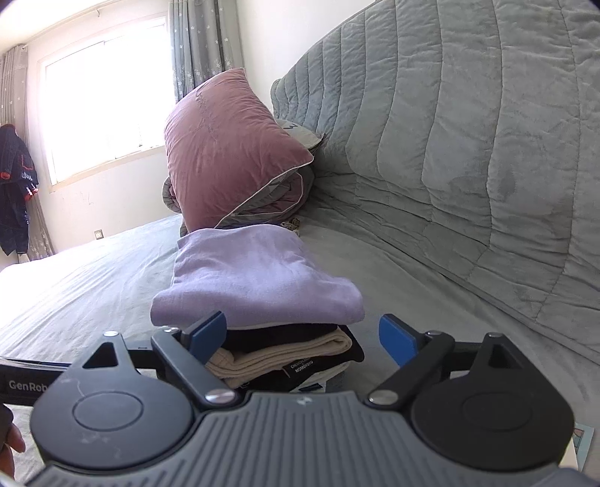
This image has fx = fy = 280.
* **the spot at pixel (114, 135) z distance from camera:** 2.065 m.
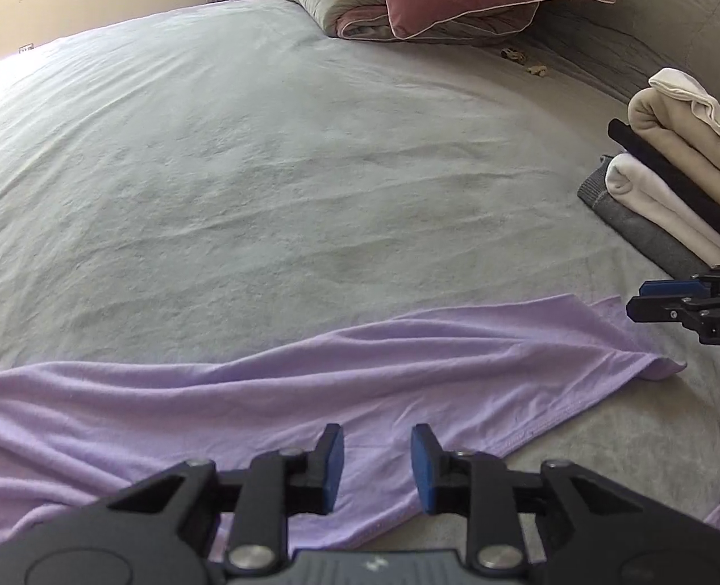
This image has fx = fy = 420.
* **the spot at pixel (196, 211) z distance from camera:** 0.305 m.
